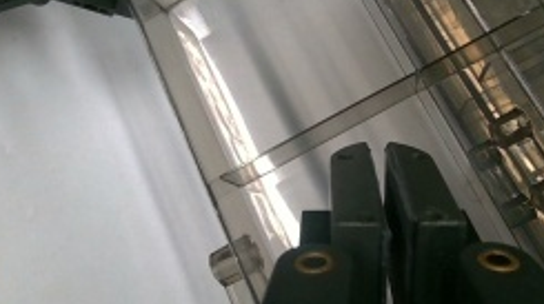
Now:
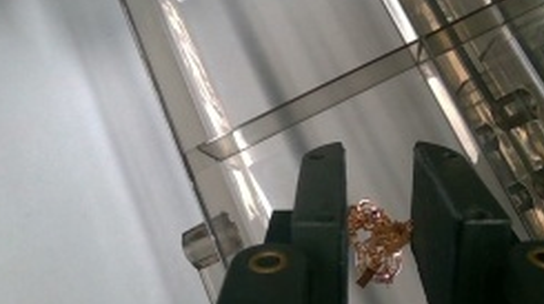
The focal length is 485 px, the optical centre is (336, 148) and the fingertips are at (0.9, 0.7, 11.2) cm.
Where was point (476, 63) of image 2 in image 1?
[476, 84]
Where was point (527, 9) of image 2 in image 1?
[523, 33]
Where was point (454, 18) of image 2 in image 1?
[455, 44]
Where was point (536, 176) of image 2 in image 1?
[534, 189]
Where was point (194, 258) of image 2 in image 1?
[220, 276]
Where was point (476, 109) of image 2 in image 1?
[480, 125]
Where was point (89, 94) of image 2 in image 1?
[121, 124]
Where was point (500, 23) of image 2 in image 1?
[495, 48]
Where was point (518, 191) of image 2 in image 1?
[521, 204]
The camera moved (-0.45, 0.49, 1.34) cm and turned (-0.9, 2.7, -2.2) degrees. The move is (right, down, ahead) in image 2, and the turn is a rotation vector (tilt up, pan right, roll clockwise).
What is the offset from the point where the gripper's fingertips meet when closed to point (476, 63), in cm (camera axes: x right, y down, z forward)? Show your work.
Match in image 1: (476, 84)
Lens distortion: small
With the camera's turn undone = (476, 84) rotated by (0.9, -2.7, 2.2) degrees = (454, 82)
Disparity in x = 454 − 476 = -22 px
Pixels from centre = 454 − 336 = 118 px
Depth = (focal length × move right − pixels from centre × move ahead) / disparity = (485 × (-0.45) − 118 × 1.34) / (-22) = (-218.25 − 158.12) / (-22) = -376.37 / (-22) = 17.1 cm
Right of the camera = (x − centre x) × depth / focal length = (476 − 336) × 17.1 / 485 = 4.9 cm
Down from the camera = (y − centre y) × depth / focal length = (63 − 148) × 17.1 / 485 = -3.0 cm
From the fingertips = (right, down, depth) − fingertips = (4.9, -3.0, 17.1) − (0.9, 0.7, 11.2) = (4.0, -3.7, 5.9) cm
Is that point where the fingertips would close? no
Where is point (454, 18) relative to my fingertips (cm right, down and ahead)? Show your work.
Match in image 1: (455, 44)
Lens distortion: small
With the camera's turn undone = (455, 44) rotated by (0.9, -2.7, 2.2) degrees = (435, 41)
Disparity in y = 41 − 18 = 23 px
Pixels from centre = 41 − 148 = -107 px
Depth = (focal length × move down − pixels from centre × move ahead) / disparity = (485 × 0.49 − (-107) × 1.34) / 23 = (237.65 − (-143.38)) / 23 = 381.03 / 23 = 16.6 cm
Right of the camera = (x − centre x) × depth / focal length = (454 − 336) × 16.6 / 485 = 4.0 cm
Down from the camera = (y − centre y) × depth / focal length = (18 − 148) × 16.6 / 485 = -4.4 cm
From the fingertips = (right, down, depth) − fingertips = (4.0, -4.4, 16.6) − (0.9, 0.7, 11.2) = (3.1, -5.1, 5.4) cm
Is that point where the fingertips would close? no
